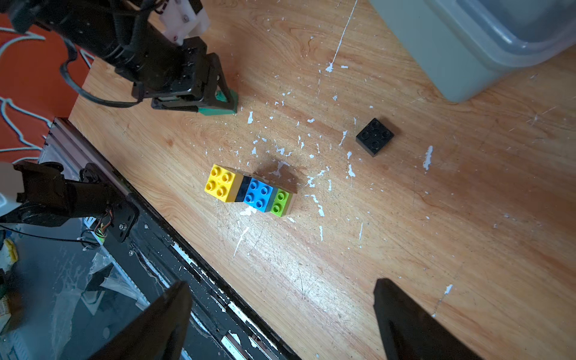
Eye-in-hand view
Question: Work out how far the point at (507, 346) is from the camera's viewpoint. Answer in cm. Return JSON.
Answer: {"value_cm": 20.5}

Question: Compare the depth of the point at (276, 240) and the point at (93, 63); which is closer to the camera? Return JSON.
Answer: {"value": "point at (276, 240)"}

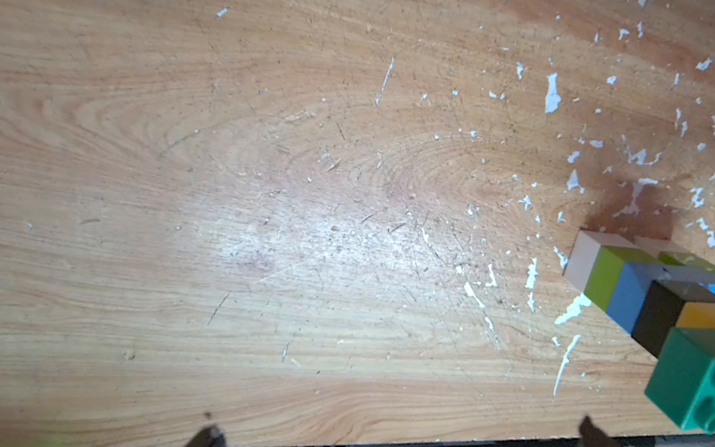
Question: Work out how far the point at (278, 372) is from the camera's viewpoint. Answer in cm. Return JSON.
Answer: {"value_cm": 25.8}

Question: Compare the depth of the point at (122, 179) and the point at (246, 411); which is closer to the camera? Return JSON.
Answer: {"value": "point at (122, 179)"}

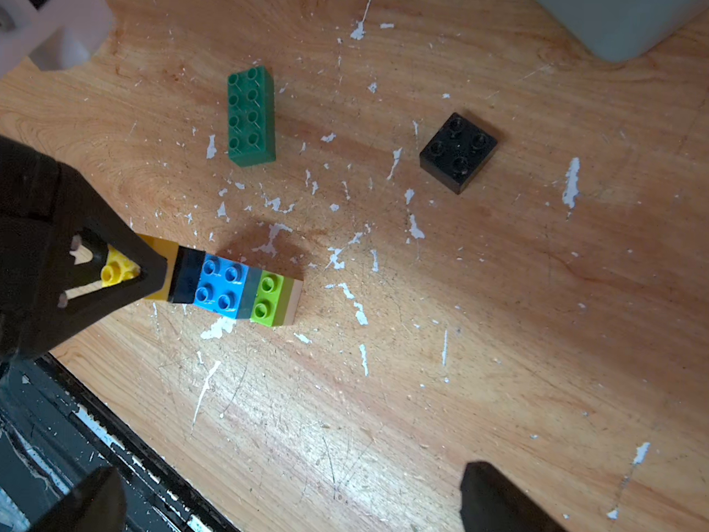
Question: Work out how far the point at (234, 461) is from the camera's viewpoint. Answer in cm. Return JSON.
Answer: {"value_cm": 26.1}

